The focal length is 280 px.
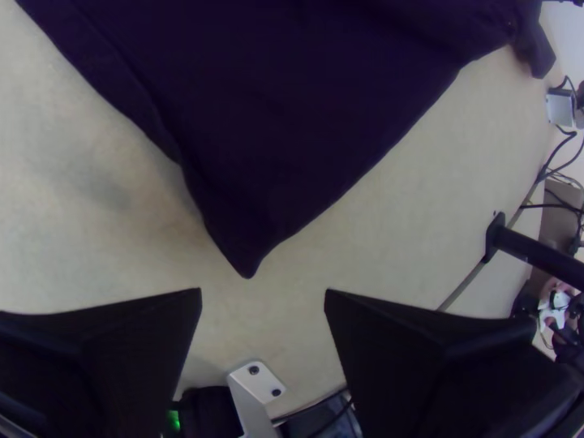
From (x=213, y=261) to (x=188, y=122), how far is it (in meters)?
0.075

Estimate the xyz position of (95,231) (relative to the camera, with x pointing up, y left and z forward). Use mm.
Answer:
(-6, 99, 117)

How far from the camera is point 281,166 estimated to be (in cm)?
14.7

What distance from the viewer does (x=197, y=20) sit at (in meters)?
0.107

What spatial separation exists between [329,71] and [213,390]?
22.4cm

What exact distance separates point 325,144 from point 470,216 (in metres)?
0.188

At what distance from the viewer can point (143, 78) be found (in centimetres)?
10.6

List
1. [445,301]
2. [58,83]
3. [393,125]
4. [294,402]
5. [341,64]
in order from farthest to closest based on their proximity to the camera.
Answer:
[445,301] → [294,402] → [393,125] → [341,64] → [58,83]

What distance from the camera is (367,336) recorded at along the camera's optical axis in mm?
73

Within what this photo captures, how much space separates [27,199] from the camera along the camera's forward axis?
95 mm

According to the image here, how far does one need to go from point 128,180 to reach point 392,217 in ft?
0.559

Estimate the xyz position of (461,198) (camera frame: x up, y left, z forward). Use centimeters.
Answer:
(2.0, -15.9, 22.8)

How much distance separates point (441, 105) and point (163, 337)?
23.6cm

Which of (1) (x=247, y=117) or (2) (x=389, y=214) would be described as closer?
(1) (x=247, y=117)

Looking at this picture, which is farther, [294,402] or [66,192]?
[294,402]

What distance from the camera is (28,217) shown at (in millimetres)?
98

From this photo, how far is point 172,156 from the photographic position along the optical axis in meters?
0.124

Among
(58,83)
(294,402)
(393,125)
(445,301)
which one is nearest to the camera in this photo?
(58,83)

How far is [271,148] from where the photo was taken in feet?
0.467

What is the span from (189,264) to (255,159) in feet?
0.219

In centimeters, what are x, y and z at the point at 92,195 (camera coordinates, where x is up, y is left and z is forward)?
(1.2, 9.8, 11.2)

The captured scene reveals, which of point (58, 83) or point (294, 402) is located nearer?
point (58, 83)

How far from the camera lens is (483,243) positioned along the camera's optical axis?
10.66 inches
